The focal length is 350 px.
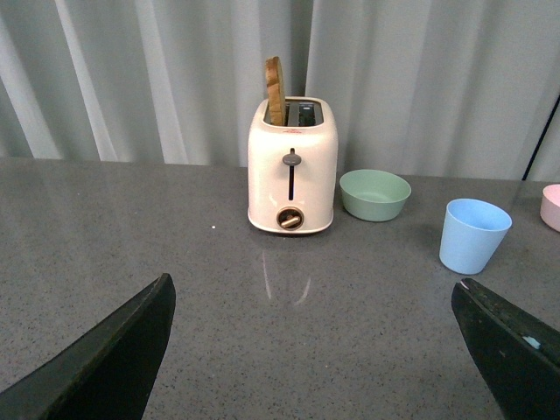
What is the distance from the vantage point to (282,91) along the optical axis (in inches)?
20.30

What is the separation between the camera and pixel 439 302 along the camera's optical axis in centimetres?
43.1

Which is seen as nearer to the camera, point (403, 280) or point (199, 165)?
point (403, 280)

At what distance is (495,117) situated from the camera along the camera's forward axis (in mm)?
672

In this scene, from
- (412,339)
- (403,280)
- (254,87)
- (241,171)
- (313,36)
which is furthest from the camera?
(241,171)

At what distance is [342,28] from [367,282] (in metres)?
0.44

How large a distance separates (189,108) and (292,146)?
338 millimetres

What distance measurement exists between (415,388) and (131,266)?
1.241 feet

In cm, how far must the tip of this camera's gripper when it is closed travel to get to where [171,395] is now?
28.8

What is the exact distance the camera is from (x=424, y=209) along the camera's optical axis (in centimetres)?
62.6

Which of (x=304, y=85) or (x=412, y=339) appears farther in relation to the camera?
(x=304, y=85)

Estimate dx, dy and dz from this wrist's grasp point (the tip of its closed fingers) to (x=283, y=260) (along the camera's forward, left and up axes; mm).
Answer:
(394, 4, -43)

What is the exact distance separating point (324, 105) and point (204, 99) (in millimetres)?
261

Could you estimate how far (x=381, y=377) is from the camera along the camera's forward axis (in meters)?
0.34

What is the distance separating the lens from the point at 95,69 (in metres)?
0.67

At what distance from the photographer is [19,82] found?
69.0 cm

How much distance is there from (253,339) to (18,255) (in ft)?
1.25

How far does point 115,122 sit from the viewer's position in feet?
2.39

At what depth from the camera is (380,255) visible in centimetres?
50.7

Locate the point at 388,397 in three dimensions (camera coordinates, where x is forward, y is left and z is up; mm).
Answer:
(323, -101, -170)

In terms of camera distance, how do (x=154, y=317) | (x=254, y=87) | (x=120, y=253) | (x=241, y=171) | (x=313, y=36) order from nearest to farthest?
(x=154, y=317), (x=120, y=253), (x=313, y=36), (x=254, y=87), (x=241, y=171)

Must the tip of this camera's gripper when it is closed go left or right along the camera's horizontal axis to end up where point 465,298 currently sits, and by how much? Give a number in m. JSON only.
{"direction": "right", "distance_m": 0.042}

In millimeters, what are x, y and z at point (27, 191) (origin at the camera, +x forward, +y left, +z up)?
(668, 487, 46)

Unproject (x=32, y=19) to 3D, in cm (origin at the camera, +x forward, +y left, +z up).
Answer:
(64.3, 45.8, 36.2)

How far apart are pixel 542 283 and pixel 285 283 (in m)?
0.34

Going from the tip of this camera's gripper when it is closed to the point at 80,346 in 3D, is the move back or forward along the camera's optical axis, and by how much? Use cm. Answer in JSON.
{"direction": "back", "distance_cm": 3.2}

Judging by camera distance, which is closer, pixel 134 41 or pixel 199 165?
pixel 134 41
